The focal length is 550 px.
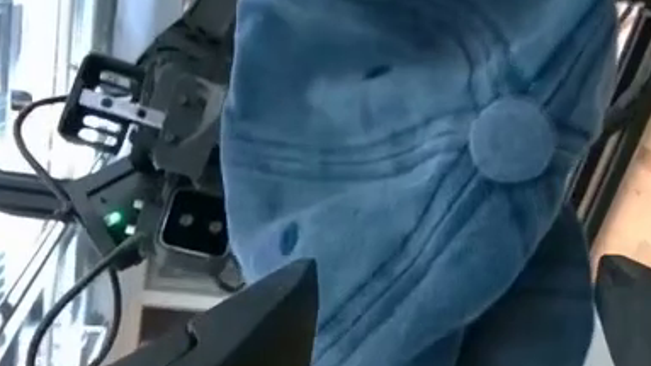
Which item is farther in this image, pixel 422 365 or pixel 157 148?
pixel 157 148

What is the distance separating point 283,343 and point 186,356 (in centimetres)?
2.0

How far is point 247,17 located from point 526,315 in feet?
0.376

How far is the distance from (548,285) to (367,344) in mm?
50

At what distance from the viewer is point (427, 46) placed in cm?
14.7

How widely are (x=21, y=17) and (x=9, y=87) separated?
0.476 metres

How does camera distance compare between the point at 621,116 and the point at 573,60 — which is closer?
the point at 573,60

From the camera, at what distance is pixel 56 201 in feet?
1.880

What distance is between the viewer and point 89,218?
416 mm

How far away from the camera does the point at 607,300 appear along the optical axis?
3.77 inches

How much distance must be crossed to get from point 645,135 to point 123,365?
2.263 feet

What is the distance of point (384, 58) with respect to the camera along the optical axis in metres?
0.153

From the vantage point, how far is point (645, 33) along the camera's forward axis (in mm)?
619

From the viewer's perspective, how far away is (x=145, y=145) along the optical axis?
379 millimetres

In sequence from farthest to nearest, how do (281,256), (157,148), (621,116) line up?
(621,116), (157,148), (281,256)

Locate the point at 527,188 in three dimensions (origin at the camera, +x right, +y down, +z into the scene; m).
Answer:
(0.048, 0.001, 0.126)

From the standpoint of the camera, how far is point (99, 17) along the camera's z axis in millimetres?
4300

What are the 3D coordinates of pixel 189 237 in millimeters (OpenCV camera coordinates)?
(-86, 35, 370)

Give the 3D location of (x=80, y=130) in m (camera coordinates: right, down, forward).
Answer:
(-0.147, -0.032, 0.358)

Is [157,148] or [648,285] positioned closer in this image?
[648,285]

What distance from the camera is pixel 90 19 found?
13.988 feet

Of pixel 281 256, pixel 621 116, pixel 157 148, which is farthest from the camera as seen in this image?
pixel 621 116

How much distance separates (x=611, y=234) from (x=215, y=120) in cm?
53.3
